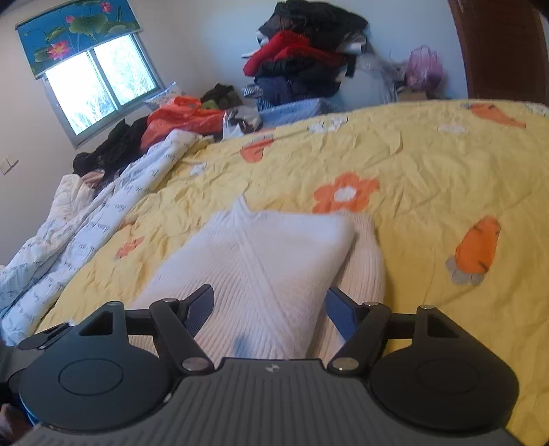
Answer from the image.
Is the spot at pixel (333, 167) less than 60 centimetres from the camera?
yep

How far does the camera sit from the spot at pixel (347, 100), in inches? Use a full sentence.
Looking through the camera, the spot at pixel (347, 100) is about 58.4 inches away.

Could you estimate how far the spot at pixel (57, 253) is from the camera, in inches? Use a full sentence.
The range from the camera to the spot at pixel (57, 253) is 20.5 inches.

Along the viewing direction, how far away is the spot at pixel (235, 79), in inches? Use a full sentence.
The camera is separated from the spot at pixel (235, 79) by 92.2 inches.

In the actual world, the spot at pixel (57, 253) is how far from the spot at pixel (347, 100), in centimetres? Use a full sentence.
The Euclidean distance from the spot at pixel (57, 253) to the spot at pixel (347, 100) measures 172.0 centimetres.

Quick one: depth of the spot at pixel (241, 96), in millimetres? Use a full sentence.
The spot at pixel (241, 96) has a depth from the camera of 2387 millimetres.

